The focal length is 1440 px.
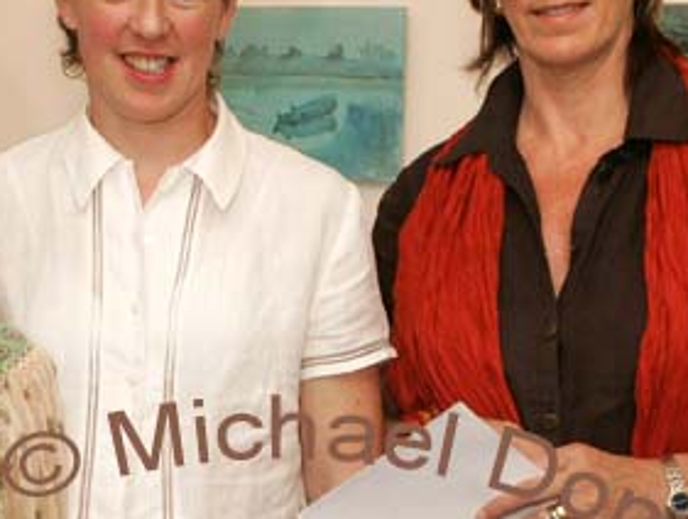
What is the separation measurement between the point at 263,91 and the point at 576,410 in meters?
1.44

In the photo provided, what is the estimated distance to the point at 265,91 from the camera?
2921mm

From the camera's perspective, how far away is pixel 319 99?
2.89 metres

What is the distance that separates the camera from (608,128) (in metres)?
1.76

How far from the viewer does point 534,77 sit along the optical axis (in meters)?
1.79

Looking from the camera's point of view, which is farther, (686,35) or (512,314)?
(686,35)

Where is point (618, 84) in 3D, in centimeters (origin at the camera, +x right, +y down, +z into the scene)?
(33, -21, 177)

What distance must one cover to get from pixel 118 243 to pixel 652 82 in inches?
26.1

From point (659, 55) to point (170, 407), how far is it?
739 millimetres

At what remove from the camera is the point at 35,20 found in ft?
10.1

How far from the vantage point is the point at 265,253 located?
1.66 meters

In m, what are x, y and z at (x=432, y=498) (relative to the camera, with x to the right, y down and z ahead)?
(0.10, 0.27, 1.63)

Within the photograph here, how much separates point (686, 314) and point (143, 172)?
635 mm

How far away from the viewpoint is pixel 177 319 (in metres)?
1.61

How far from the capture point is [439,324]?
1717 millimetres

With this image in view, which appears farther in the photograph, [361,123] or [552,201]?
[361,123]

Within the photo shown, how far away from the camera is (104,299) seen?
63.6 inches

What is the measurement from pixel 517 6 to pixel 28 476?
793 mm

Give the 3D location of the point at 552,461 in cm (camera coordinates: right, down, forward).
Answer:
(22, 22, 157)

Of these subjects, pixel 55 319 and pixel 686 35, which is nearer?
pixel 55 319

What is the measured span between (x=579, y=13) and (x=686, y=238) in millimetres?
294
